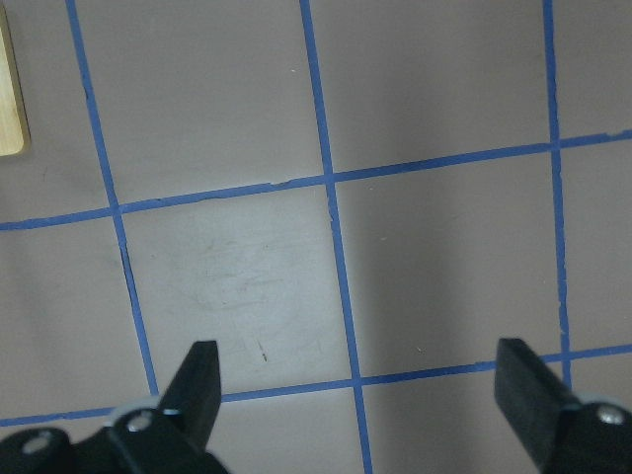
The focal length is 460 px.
In this photo, of the surface at (101, 442) and the surface at (308, 70), the one closer to the camera is the surface at (101, 442).
The surface at (138, 379) appears at a camera distance of fifty-five centimetres.
Along the camera's viewing axis, the surface at (157, 79) is forty-nine centimetres out.
The distance from the camera to the surface at (97, 130) is fifty centimetres.
The surface at (311, 295) sits fifty-three centimetres from the camera.
